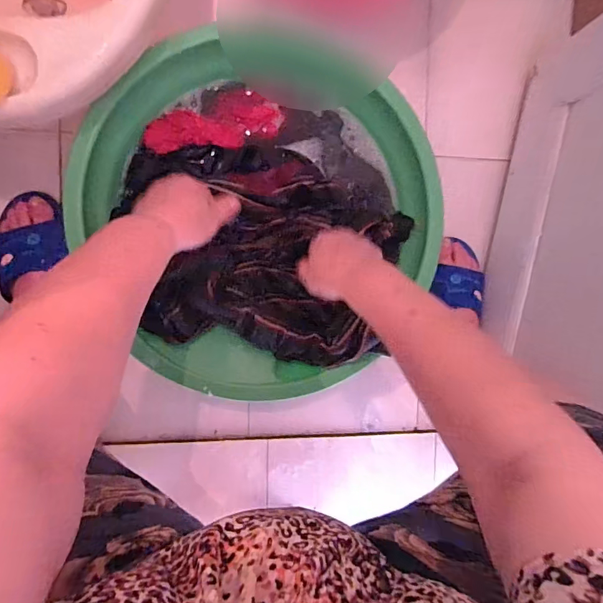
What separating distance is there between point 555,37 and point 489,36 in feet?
0.39

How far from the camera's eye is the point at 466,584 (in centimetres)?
34.8

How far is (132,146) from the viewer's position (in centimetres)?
58.7

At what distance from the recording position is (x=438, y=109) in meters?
0.77

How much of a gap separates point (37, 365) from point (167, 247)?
0.18m

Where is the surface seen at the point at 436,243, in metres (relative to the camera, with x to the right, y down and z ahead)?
(0.189, -0.081, 0.599)

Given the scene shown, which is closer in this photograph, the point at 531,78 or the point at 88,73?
the point at 88,73

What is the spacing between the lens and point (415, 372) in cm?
37.2

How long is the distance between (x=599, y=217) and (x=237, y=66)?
53.8 centimetres

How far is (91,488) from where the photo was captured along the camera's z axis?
1.108 ft

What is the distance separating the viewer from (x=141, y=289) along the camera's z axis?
13.29 inches

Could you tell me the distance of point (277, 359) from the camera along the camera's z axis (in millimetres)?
592

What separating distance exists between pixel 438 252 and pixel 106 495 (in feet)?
1.60

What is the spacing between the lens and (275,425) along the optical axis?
74.3 cm

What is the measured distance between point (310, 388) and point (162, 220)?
322 mm

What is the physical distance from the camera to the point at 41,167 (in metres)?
0.68

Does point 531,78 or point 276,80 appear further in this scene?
point 531,78

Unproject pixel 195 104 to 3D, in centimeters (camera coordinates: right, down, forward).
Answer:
(-14.9, -27.7, 60.4)

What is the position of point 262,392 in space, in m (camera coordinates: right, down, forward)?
(-0.054, 0.126, 0.594)

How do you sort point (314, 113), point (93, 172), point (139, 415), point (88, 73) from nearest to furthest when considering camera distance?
point (88, 73) < point (93, 172) < point (314, 113) < point (139, 415)

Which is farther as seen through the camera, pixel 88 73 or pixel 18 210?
pixel 18 210

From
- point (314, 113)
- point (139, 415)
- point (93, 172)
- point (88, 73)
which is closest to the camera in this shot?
point (88, 73)

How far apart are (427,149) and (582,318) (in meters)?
0.32
